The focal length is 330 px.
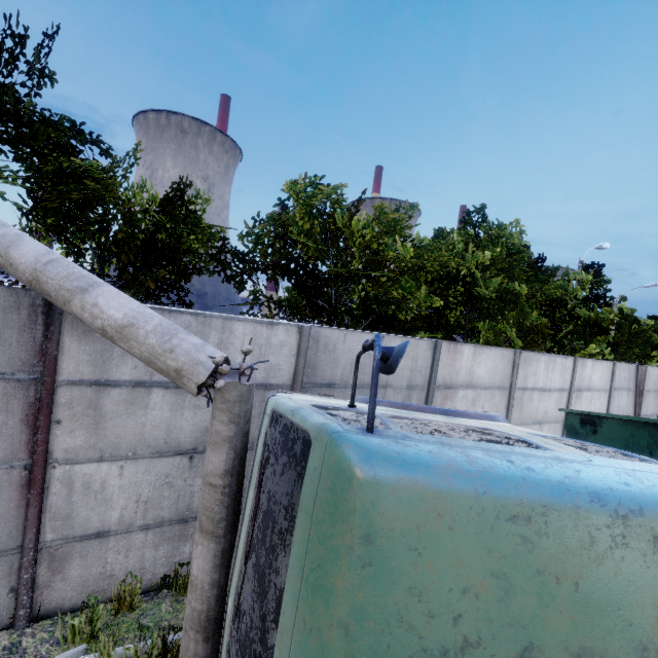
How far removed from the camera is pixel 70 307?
312 cm

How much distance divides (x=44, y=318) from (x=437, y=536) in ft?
14.2

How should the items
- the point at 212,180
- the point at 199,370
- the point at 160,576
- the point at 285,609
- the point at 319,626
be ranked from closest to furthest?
the point at 319,626, the point at 285,609, the point at 199,370, the point at 160,576, the point at 212,180

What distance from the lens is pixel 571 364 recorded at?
361 inches

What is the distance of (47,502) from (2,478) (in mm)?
507

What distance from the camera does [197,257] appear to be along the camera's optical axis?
1120cm

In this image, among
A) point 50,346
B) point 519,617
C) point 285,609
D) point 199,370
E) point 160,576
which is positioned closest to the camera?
point 519,617

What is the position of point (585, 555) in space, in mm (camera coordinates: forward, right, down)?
(1101, 858, 758)

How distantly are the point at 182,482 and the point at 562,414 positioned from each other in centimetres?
980

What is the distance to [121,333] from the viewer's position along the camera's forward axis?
3.09m

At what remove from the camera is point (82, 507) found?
12.5 ft

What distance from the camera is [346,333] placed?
17.5ft

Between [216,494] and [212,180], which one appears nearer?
[216,494]

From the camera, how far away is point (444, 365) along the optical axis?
6758mm

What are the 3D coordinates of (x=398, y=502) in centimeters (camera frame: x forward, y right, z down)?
(115, 24, 61)

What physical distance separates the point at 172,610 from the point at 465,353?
6.43 meters

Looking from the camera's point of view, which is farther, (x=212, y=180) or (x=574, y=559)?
(x=212, y=180)

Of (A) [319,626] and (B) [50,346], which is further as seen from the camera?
(B) [50,346]

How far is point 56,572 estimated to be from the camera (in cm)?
377

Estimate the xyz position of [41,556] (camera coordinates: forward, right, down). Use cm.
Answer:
(368, -321, 255)

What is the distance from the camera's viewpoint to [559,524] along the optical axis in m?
1.12

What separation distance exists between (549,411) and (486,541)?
31.4 feet

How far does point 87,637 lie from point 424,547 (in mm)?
4642
